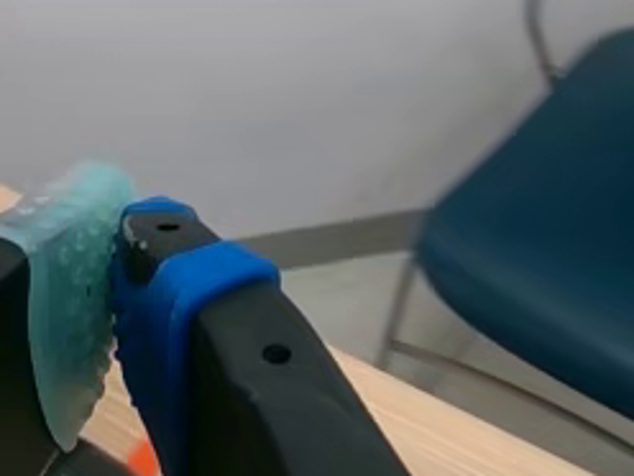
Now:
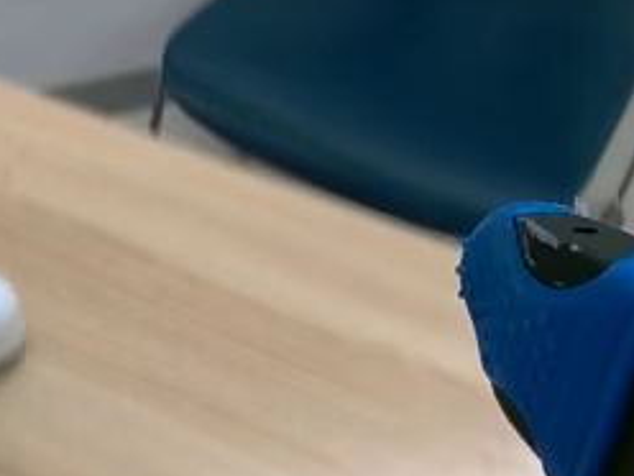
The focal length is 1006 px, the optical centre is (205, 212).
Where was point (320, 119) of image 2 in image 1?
[596, 319]
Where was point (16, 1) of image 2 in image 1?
[256, 146]
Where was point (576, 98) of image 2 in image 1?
out of view
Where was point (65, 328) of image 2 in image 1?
out of view
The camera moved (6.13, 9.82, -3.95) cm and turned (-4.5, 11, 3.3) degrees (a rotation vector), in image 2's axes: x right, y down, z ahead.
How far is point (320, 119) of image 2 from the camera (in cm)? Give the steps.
In image 1: (596, 319)
Lens distortion: small
With the camera's turn undone = (596, 319) rotated by (4.5, -11, -3.3) degrees = (388, 220)
Parallax in y = 220 - 119 = 101 px
Pixels from centre = 220 - 212 = 8 px
Depth = (focal length · move down - pixels from centre · move ahead) / parallax = (1006 · 9.82 - 8 · (-3.95)) / 101 = (9878.92 - (-31.6)) / 101 = 9910.52 / 101 = 98.1 cm
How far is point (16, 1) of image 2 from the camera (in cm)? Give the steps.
In image 1: (256, 146)
Lens distortion: small
With the camera's turn undone = (256, 146) rotated by (4.5, -11, -3.3) degrees = (55, 68)
Parallax in y = 68 - 1 = 67 px
Pixels from centre = 68 - 212 = -144 px
Depth = (focal length · move down - pixels from centre · move ahead) / parallax = (1006 · 9.82 - (-144) · (-3.95)) / 67 = (9878.92 - 568.8) / 67 = 9310.12 / 67 = 139.0 cm
